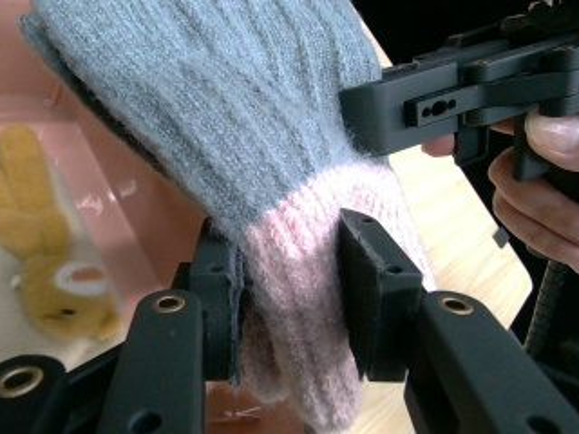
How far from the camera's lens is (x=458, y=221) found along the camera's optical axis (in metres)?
0.55

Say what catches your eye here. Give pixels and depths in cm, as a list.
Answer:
- grey glove [232, 100]: 8.9 cm

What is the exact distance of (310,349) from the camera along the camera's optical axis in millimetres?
90

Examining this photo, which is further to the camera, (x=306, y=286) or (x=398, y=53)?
(x=398, y=53)

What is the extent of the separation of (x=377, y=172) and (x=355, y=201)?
1.7 cm

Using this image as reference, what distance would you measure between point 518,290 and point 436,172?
19.4cm

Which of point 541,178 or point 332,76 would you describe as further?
point 541,178

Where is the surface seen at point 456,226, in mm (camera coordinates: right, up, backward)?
(220, -13, -542)

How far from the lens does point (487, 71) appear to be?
0.429ft

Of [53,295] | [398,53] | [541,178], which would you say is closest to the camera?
[53,295]

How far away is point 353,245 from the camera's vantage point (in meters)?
0.09

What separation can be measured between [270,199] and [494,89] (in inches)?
3.56

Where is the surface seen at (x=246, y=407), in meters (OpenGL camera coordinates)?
(-0.023, -0.103, -0.209)

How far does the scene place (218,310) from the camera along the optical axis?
0.250 ft

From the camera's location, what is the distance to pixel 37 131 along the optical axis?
23.4 cm

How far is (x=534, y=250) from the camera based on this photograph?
8.17 inches

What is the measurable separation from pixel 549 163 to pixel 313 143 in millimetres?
120

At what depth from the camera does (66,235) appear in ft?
0.62
